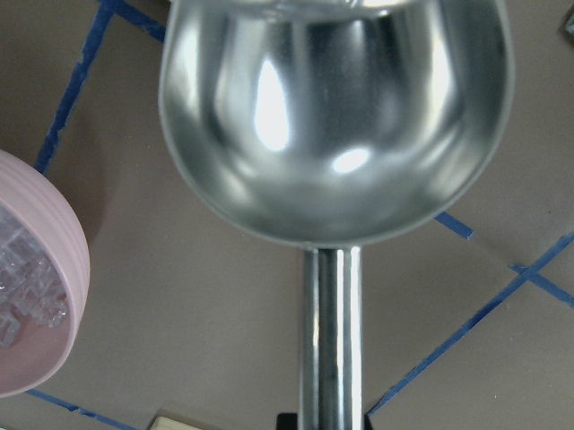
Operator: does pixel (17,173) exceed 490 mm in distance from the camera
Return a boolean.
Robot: false
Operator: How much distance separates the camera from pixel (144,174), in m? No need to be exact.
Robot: 0.32
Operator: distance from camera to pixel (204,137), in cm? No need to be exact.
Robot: 14
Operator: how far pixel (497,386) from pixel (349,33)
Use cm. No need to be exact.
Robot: 44
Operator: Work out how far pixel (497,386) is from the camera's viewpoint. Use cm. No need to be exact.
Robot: 44
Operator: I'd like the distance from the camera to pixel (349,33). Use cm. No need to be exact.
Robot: 13
